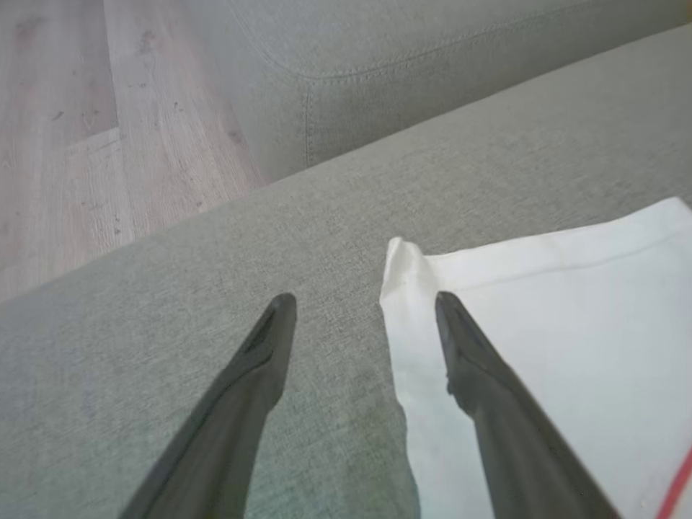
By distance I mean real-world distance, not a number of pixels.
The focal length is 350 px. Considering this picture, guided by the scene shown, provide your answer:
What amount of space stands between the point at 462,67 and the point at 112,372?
0.358 m

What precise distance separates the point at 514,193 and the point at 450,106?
208mm

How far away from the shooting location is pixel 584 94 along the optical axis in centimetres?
21.9

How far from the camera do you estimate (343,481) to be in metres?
0.109

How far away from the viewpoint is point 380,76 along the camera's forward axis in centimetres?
31.5

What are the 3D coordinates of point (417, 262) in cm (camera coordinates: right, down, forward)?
(3.0, 0.1, 14.7)

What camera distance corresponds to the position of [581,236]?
14.5 cm

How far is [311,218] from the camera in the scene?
184 millimetres

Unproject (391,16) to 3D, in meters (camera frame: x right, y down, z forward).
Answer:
(0.041, -0.221, 0.323)

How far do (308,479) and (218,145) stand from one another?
788mm

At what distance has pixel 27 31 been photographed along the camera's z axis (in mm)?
1190

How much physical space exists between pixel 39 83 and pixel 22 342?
47.74 inches

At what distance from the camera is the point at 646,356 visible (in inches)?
4.43

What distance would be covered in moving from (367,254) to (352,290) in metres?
0.020

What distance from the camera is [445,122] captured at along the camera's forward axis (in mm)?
228

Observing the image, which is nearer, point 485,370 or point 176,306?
point 485,370

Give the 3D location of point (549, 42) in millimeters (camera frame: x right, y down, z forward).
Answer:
(205, -220, 346)

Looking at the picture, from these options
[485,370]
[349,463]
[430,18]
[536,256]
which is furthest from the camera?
[430,18]

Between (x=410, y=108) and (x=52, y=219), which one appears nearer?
(x=410, y=108)

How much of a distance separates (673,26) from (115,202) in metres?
0.931

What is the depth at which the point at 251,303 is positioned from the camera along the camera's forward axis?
155 mm

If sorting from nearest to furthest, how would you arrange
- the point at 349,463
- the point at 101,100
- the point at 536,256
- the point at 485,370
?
1. the point at 485,370
2. the point at 349,463
3. the point at 536,256
4. the point at 101,100

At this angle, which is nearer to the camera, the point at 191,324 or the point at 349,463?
the point at 349,463
